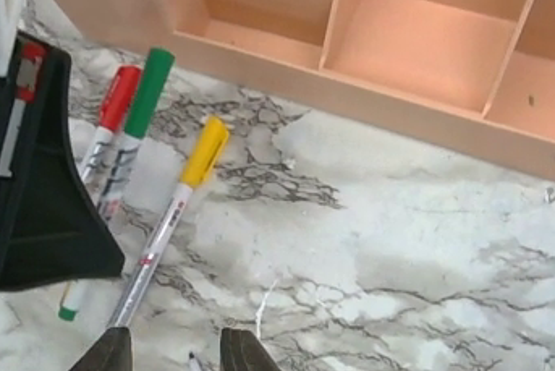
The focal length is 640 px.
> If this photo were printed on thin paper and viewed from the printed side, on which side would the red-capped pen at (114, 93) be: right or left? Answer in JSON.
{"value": "left"}
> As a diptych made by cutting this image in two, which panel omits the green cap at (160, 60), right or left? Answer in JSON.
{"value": "right"}
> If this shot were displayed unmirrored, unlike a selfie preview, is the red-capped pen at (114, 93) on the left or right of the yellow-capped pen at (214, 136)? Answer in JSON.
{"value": "left"}
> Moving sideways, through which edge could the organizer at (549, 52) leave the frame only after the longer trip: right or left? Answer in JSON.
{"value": "left"}
